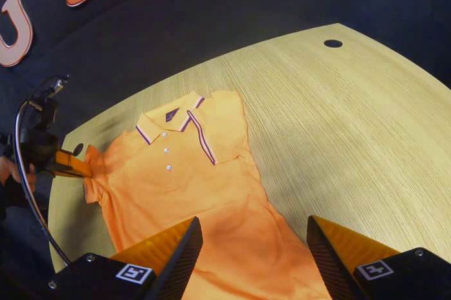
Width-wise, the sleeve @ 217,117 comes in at 92mm.
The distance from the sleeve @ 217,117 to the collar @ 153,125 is 155mm.
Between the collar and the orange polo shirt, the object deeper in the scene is the collar.
